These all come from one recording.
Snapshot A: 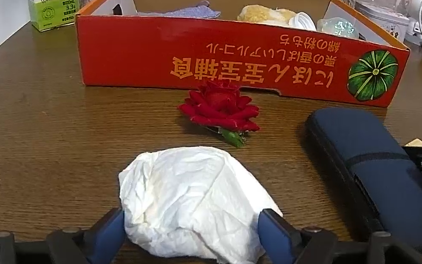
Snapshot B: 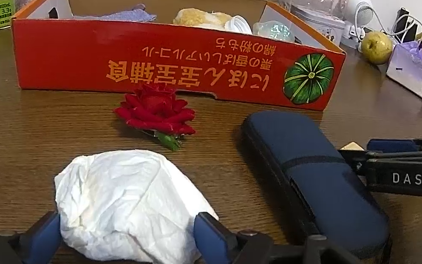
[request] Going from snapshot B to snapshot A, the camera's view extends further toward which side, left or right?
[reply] left
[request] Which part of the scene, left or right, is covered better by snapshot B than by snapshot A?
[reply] right
